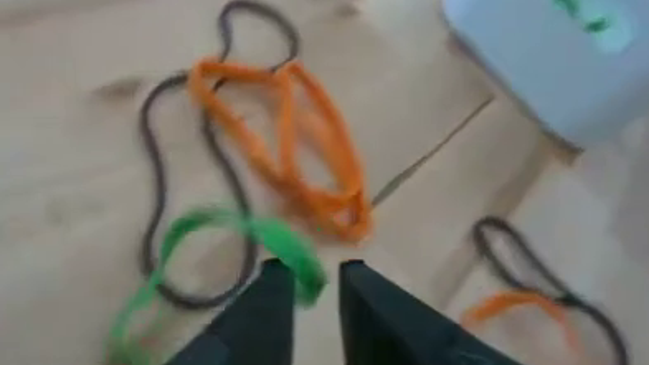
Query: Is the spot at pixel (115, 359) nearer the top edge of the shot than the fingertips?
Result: no
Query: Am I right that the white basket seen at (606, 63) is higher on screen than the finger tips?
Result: yes
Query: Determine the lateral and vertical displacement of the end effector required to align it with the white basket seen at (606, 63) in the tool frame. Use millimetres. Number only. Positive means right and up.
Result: [+162, +24]
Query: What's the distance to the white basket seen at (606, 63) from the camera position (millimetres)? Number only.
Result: 271
